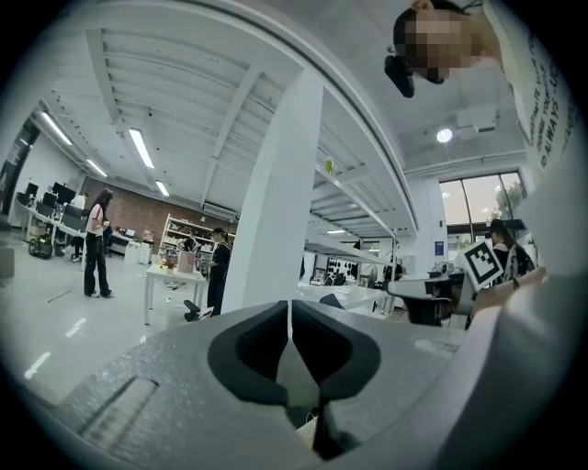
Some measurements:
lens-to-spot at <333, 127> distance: 3.9 feet
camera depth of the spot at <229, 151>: 6.8 feet
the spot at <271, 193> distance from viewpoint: 1.5 feet
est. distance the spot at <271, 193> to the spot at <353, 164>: 6.9 feet
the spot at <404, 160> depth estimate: 12.8 feet
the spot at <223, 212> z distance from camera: 14.4 feet
